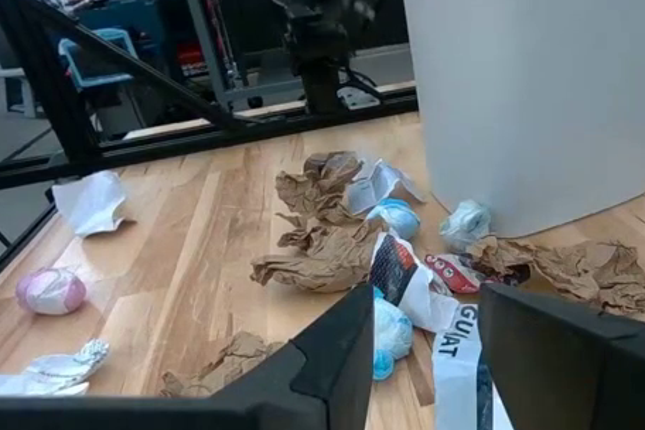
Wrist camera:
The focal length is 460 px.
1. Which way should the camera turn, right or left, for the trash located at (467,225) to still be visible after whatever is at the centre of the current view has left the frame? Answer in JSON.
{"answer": "right"}
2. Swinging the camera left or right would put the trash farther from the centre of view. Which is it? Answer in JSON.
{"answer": "left"}
